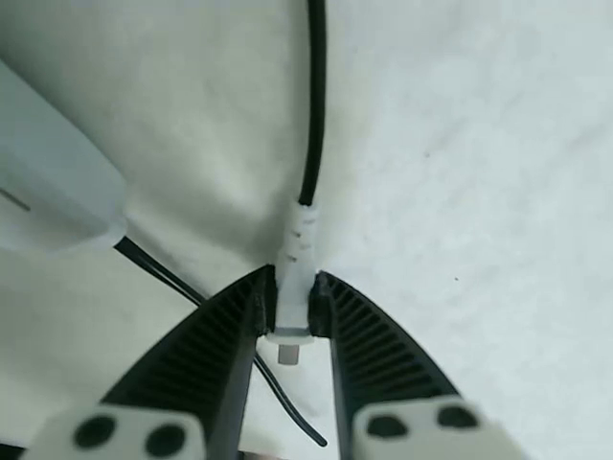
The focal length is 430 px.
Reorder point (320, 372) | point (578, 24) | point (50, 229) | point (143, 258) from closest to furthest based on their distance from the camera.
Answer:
point (578, 24)
point (50, 229)
point (143, 258)
point (320, 372)

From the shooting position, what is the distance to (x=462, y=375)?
161 mm

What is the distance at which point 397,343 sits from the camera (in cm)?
9.9

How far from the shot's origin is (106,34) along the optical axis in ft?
0.270

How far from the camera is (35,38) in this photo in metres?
0.083

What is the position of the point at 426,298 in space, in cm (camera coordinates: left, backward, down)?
(-3.4, -13.2, 2.1)

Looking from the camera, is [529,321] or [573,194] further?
[529,321]

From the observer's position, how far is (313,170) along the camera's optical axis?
0.100 m

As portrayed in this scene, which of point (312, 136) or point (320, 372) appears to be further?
point (320, 372)

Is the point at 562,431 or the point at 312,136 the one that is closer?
the point at 312,136

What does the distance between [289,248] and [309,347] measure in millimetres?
53

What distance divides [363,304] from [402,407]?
0.117 ft

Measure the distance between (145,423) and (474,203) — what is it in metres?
0.084

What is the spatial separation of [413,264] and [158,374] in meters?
0.071

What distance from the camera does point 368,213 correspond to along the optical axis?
0.109m

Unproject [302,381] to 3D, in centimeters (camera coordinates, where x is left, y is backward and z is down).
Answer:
(0.6, -17.2, 6.0)

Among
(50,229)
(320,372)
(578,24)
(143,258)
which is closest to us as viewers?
(578,24)

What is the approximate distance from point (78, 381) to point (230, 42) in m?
0.159

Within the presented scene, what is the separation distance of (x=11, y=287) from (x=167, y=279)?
5.4 centimetres

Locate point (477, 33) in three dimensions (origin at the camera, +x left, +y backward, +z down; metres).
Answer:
(-0.029, -0.079, -0.036)

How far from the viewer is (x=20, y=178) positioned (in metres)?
0.087

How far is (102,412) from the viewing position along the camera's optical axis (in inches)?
2.97

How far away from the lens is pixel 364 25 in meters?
0.079
